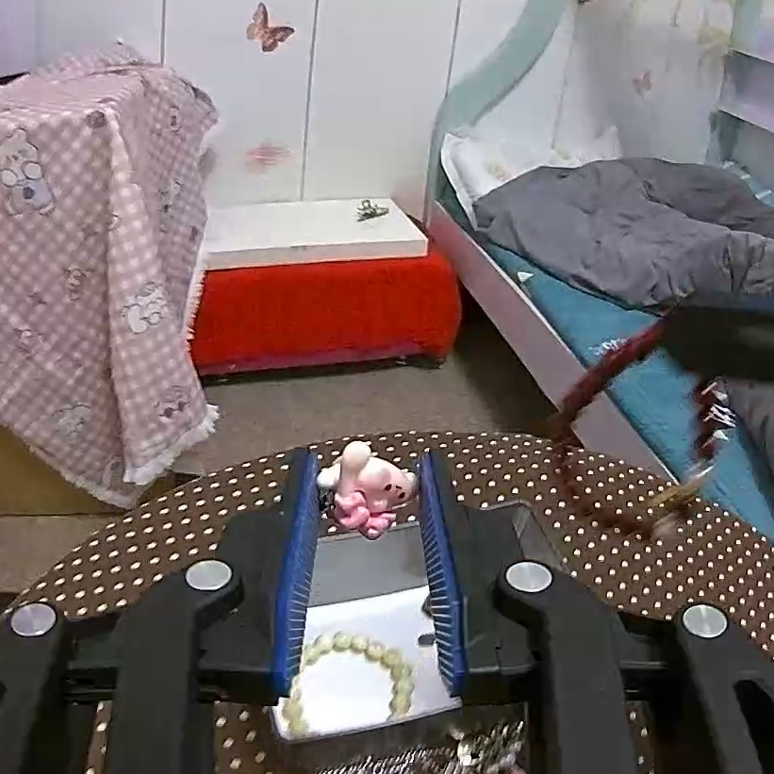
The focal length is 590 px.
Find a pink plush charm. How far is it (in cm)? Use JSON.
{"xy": [368, 487], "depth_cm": 11.7}
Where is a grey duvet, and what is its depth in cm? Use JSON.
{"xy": [640, 232], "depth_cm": 124.1}
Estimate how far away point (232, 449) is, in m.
1.316
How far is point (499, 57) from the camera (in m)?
1.520
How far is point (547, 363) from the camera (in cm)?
116.2
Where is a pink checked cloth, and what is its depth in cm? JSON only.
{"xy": [27, 223], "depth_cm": 75.1}
